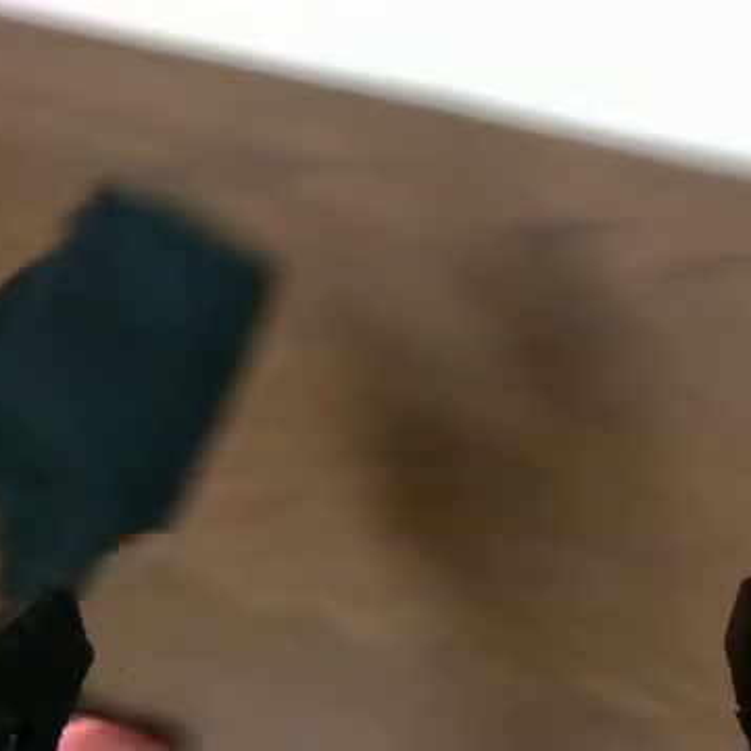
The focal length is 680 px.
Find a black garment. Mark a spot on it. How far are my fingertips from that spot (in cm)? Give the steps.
Where the fingertips would meet: at (384, 616), depth: about 9.5 cm
Black garment: at (86, 366), depth: about 33.4 cm
Forward = object depth - fingertip depth = 33.4 - 9.5 = 23.9 cm
Right of the fingertips: about -15.0 cm
Down from the fingertips: about -3.9 cm
Distance = sqrt(forward^2 + right^2 + down^2) = sqrt(23.9^2 + (-15.0)^2 + (-3.9)^2) = 28.5 cm
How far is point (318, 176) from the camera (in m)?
0.439
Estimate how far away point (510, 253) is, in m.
0.411
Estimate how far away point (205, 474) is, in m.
0.349
